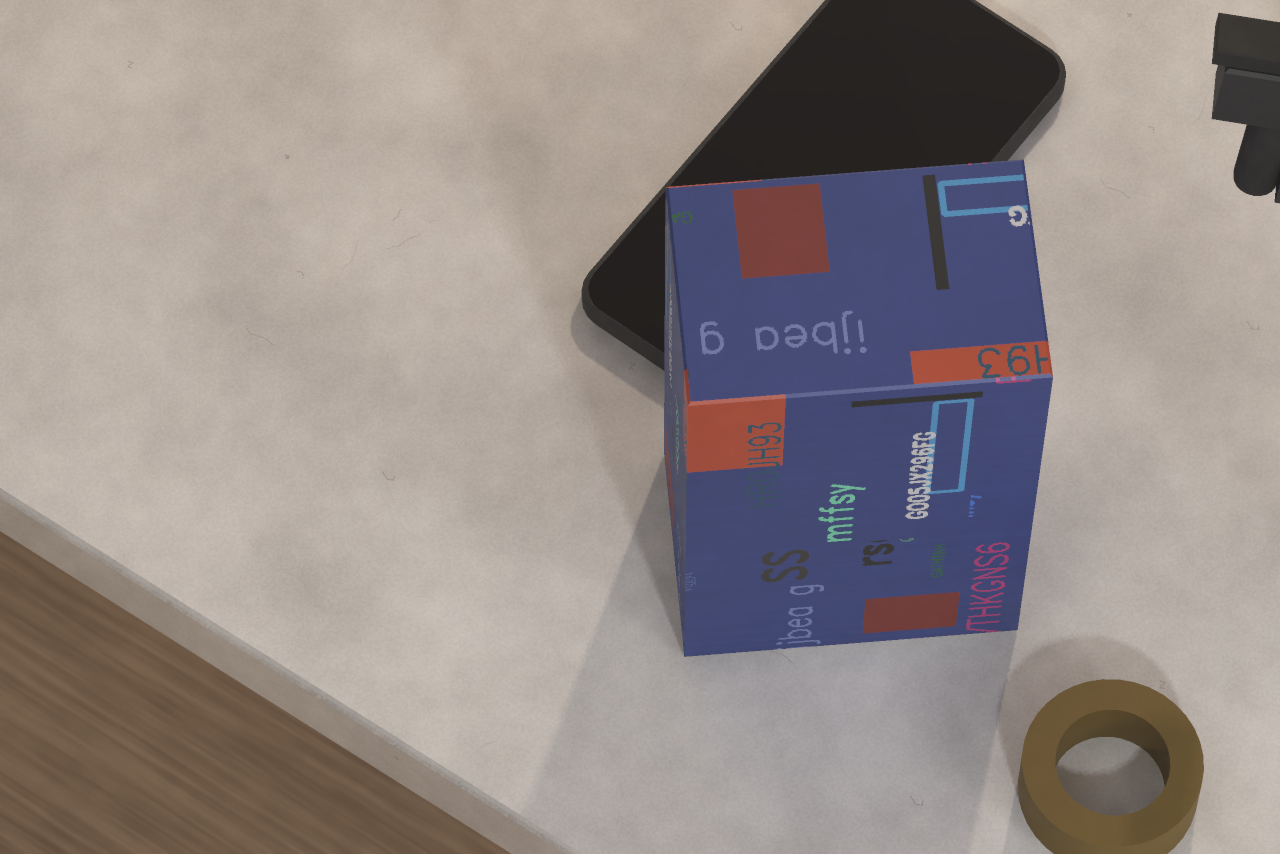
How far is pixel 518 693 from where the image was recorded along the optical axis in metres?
1.610

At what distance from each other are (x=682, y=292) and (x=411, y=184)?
216 millimetres

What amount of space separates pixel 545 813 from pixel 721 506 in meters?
0.119

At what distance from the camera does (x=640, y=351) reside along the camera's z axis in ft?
5.428

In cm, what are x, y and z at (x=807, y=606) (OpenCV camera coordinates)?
(4.7, 5.0, 159.1)

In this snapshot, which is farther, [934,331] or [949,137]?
[949,137]

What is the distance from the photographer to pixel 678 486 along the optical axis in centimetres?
156.5

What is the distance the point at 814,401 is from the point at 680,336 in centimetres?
3.9

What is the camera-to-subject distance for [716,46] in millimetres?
1705

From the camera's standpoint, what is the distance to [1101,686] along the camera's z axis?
5.216 feet

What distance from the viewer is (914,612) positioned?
1.600 m

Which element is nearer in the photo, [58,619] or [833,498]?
[833,498]

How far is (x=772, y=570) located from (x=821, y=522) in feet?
0.102

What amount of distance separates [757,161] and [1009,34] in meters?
0.087

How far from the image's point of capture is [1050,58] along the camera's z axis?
5.555 feet

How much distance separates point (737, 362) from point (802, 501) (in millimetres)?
67

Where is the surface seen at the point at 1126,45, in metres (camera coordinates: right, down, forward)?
(0.146, -0.115, 1.705)

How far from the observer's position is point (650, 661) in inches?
63.55

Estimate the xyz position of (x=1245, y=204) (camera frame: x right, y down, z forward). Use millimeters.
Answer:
(179, -66, 1680)

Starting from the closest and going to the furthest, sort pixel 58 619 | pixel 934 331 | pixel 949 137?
pixel 934 331
pixel 949 137
pixel 58 619

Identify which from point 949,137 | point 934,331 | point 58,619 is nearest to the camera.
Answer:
point 934,331

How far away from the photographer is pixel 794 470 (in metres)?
1.512

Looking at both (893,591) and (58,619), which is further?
(58,619)
